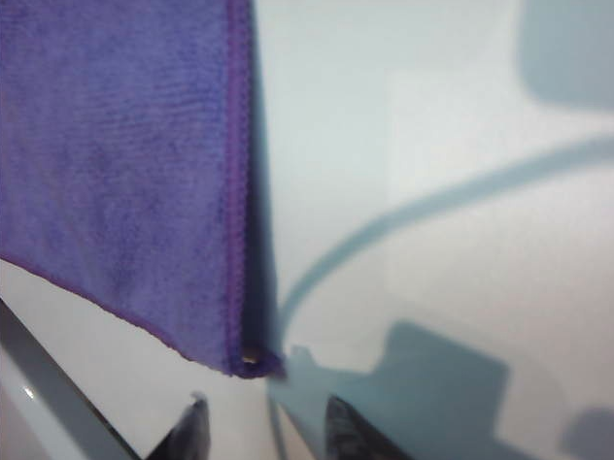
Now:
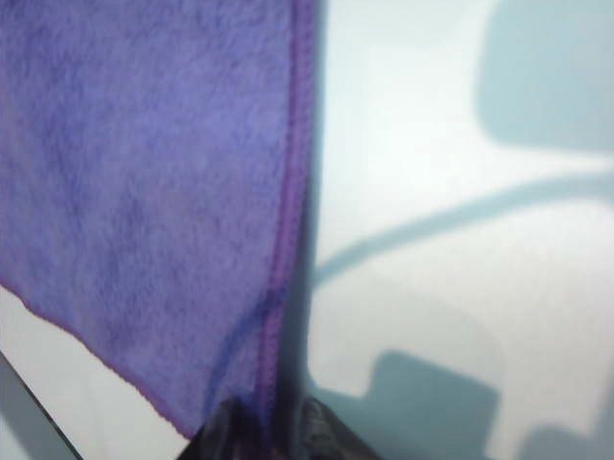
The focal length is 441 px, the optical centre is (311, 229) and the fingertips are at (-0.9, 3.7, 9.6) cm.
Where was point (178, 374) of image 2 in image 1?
[172, 303]
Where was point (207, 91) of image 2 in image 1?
[155, 25]
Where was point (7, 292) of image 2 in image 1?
[31, 274]
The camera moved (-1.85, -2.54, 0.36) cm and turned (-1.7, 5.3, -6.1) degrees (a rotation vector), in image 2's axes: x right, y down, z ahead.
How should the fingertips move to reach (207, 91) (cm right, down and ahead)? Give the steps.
In image 1: (155, 25)
Lens distortion: small
With the camera's turn undone = (155, 25) rotated by (1.7, -5.3, 6.1) degrees = (130, -17)
Disparity in y = -17 − 91 = -108 px
Pixels from centre = -17 − 229 = -246 px
Depth = (focal length × move down − pixels from centre × move ahead) / disparity = (441 × (-2.54) − (-246) × 0.36) / (-108) = (-1120.14 − (-88.56)) / (-108) = -1031.58 / (-108) = 9.6 cm
Right of the camera = (x − centre x) × depth / focal length = (207 − 311) × 9.6 / 441 = -2.3 cm
Down from the camera = (y − centre y) × depth / focal length = (91 − 229) × 9.6 / 441 = -3.0 cm
Offset = (right, down, depth) − fingertips = (-2.3, -3.0, 9.6) − (-0.9, 3.7, 9.6) = (-1.4, -6.7, 0.0) cm
If I closed now, would that point be between the fingertips? no
